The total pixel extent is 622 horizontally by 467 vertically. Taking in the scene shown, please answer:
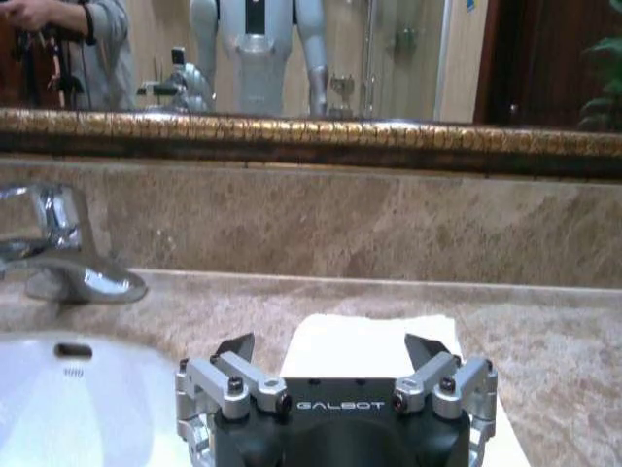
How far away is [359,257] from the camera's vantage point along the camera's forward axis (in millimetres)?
470

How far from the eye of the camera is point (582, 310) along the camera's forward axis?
422mm

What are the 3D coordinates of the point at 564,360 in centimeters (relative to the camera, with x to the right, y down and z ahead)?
(27.0, 9.9, 33.8)

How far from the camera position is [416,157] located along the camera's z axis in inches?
17.17

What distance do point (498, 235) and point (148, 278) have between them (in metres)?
0.514

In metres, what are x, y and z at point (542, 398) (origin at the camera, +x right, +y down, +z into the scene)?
(0.214, 0.112, 0.292)

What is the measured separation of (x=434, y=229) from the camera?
0.459 meters

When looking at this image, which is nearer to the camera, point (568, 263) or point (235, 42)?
point (568, 263)

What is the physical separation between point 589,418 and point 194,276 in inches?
18.48

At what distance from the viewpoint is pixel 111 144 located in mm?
438

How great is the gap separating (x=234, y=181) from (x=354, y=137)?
0.174 m

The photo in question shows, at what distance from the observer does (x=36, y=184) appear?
34.7cm

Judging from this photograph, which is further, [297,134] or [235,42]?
[235,42]

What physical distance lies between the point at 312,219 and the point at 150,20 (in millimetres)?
2238

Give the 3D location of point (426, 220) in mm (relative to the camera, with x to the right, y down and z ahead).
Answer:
(162, -19, 457)

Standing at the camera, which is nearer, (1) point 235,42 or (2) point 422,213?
(2) point 422,213

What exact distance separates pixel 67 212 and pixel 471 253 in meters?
0.531

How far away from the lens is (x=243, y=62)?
1.181 m

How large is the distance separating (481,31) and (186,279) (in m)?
1.722

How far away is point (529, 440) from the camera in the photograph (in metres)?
0.255

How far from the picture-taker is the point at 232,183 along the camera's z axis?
1.479 feet
